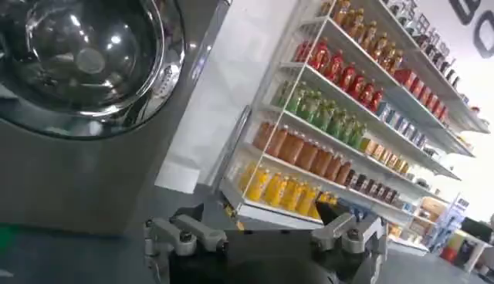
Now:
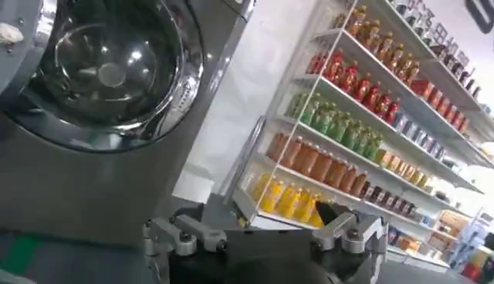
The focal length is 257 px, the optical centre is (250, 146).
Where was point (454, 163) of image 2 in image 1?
[434, 151]
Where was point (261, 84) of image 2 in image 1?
[246, 73]
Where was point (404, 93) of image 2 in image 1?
[387, 82]
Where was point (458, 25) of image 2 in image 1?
[439, 17]
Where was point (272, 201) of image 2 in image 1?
[258, 189]
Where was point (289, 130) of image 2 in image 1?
[275, 119]
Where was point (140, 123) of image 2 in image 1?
[120, 110]
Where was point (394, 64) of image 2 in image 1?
[378, 53]
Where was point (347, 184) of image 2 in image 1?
[332, 173]
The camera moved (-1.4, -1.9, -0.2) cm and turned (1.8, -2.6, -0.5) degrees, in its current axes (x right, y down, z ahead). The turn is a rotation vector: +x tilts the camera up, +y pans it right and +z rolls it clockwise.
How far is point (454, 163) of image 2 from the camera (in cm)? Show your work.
Match in image 1: (434, 151)
Lens distortion: small
Corrected for the turn = (434, 151) rotated by (-1.8, 2.6, 0.5) degrees = (452, 161)
Parallax in x = 452 - 454 = -2 px, too small to triangulate
Estimated depth: about 254.2 cm
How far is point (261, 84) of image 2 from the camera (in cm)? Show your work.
Match in image 1: (246, 73)
Lens distortion: small
Corrected for the turn = (246, 73) rotated by (-1.8, 2.6, 0.5) degrees = (258, 82)
Parallax in x = 258 - 261 = -3 px, too small to triangulate
Estimated depth: about 175.5 cm
